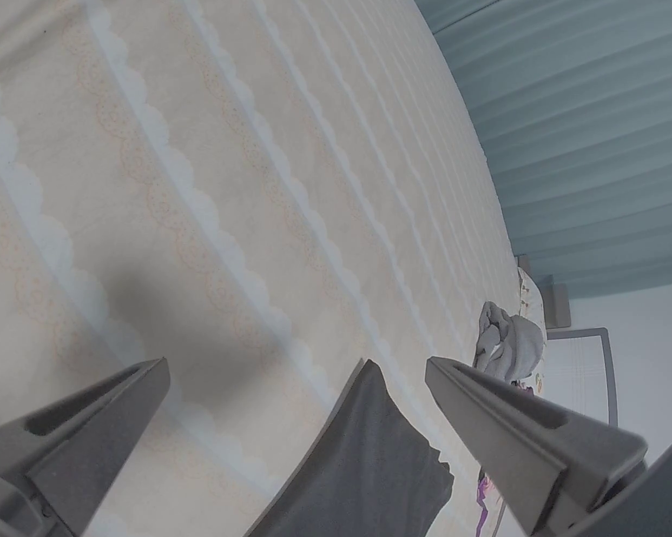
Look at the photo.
Input: Which is the more distant of point (x=204, y=365) and point (x=291, y=300)?
Output: point (x=291, y=300)
Input: For this image, determine the depth of point (x=145, y=303). (Unit: centimeters)
Output: 11.8
Input: Measure how much further back point (x=456, y=106) is relative to point (x=81, y=251). (Unit: centimeters)
Output: 69.3
Input: Please report the distance between the lens and point (x=309, y=52). (Unit: centimeters)
Output: 23.4
Input: Point (x=56, y=318): more than 4 cm from the lens or not? Return a boolean.
Output: true
Input: How far is point (x=291, y=300) away from point (x=81, y=251), in centimeters?
Output: 13.0
Input: Q: distance between point (x=56, y=318) and point (x=145, y=303), in centimeters?
Output: 4.3
